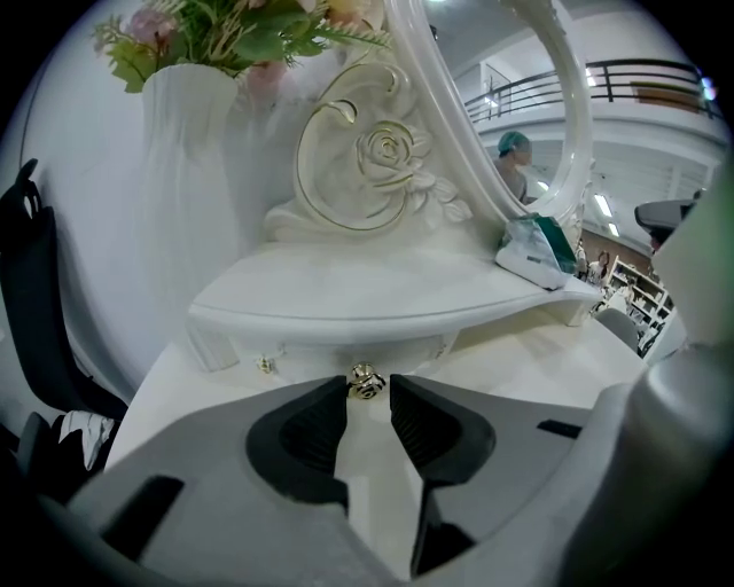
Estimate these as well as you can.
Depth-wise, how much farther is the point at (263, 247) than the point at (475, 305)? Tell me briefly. Something like 0.063 m.
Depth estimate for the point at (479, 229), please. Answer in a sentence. It's 0.216 m away.
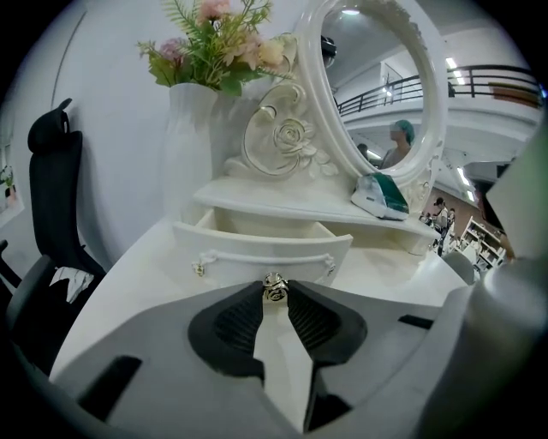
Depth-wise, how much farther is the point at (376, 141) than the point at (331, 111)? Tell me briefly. Something like 2.835 m.
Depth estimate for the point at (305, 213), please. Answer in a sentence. It's 0.163 m away.
